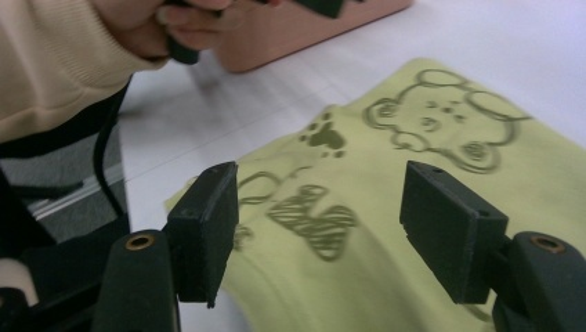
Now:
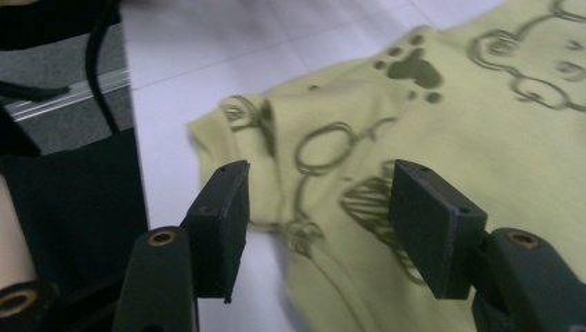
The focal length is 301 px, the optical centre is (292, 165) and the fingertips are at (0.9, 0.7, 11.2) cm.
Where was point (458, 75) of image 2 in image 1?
[356, 136]
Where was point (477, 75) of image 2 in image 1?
[370, 134]
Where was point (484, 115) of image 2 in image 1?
[373, 163]
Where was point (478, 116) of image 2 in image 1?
[369, 165]
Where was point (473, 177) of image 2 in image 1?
[366, 203]
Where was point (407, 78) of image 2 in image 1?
[321, 144]
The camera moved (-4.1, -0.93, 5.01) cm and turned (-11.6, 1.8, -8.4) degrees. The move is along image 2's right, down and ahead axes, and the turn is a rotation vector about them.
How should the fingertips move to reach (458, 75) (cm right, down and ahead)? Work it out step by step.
In image 1: (356, 136)
Lens distortion: small
Without the rotation = (356, 136) rotated by (11.6, -1.8, 8.4) degrees = (357, 83)
Disparity in x = 357 - 458 = -101 px
Pixels from centre = 357 - 292 = 65 px
Depth = (focal length × move right - pixels from centre × move ahead) / disparity = (301 × (-4.1) - 65 × 5.01) / (-101) = (-1234.1 - 325.65) / (-101) = -1559.75 / (-101) = 15.4 cm
Right of the camera = (x - centre x) × depth / focal length = (458 - 292) × 15.4 / 301 = 8.5 cm
Down from the camera = (y - centre y) × depth / focal length = (75 - 165) × 15.4 / 301 = -4.6 cm
From the fingertips = (right, down, depth) - fingertips = (8.5, -4.6, 15.4) - (0.9, 0.7, 11.2) = (7.6, -5.3, 4.2) cm
Between the fingers? no
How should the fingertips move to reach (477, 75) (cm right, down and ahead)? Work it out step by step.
In image 1: (370, 134)
Lens distortion: small
Without the rotation = (370, 134) rotated by (11.6, -1.8, 8.4) degrees = (371, 83)
Disparity in x = 371 - 477 = -106 px
Pixels from centre = 371 - 292 = 79 px
Depth = (focal length × move right - pixels from centre × move ahead) / disparity = (301 × (-4.1) - 79 × 5.01) / (-106) = (-1234.1 - 395.79) / (-106) = -1629.89 / (-106) = 15.4 cm
Right of the camera = (x - centre x) × depth / focal length = (477 - 292) × 15.4 / 301 = 9.5 cm
Down from the camera = (y - centre y) × depth / focal length = (75 - 165) × 15.4 / 301 = -4.6 cm
From the fingertips = (right, down, depth) - fingertips = (9.5, -4.6, 15.4) - (0.9, 0.7, 11.2) = (8.6, -5.3, 4.2) cm
Between the fingers? no
